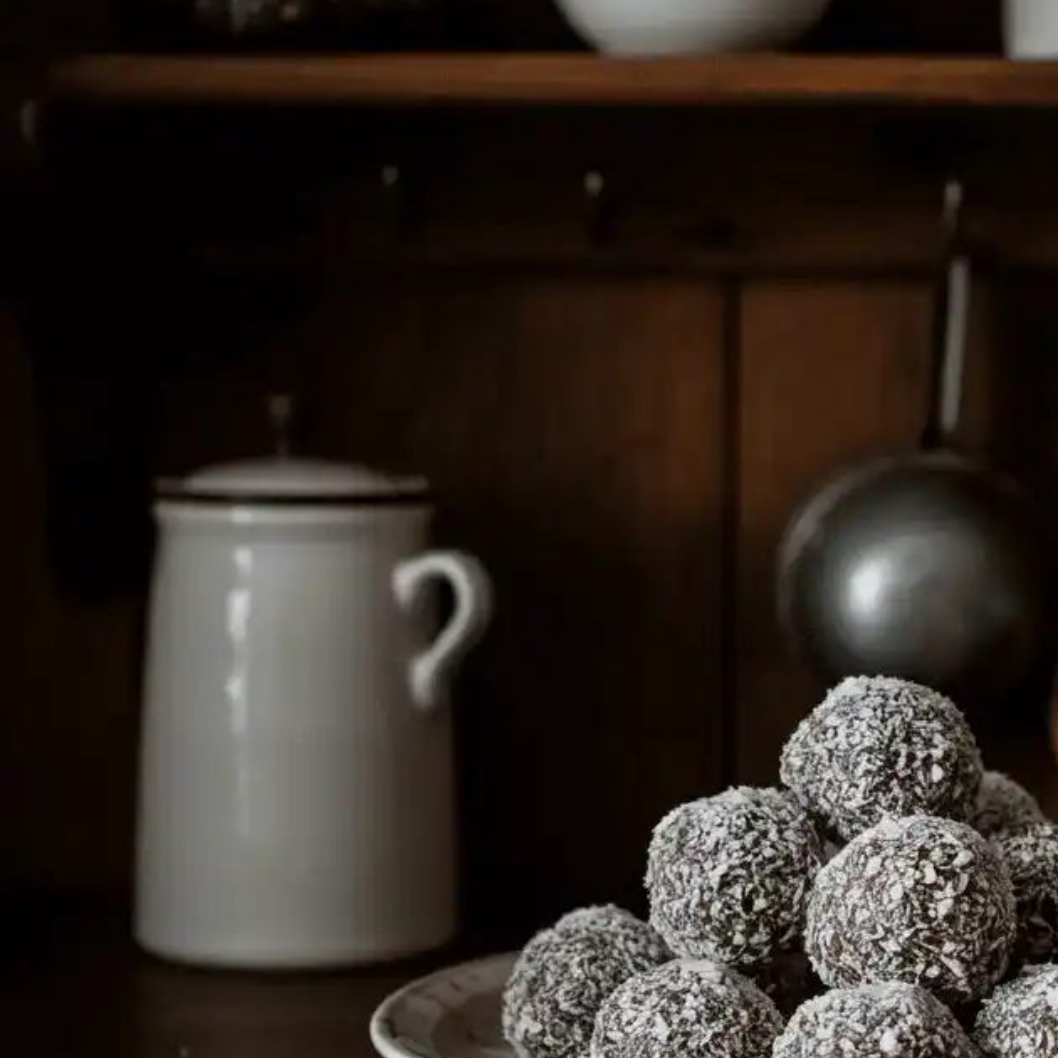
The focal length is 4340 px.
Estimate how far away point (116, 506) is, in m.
1.581
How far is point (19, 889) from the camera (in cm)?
160.3
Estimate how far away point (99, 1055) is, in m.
1.353
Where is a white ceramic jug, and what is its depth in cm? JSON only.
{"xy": [299, 721], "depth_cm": 146.3}
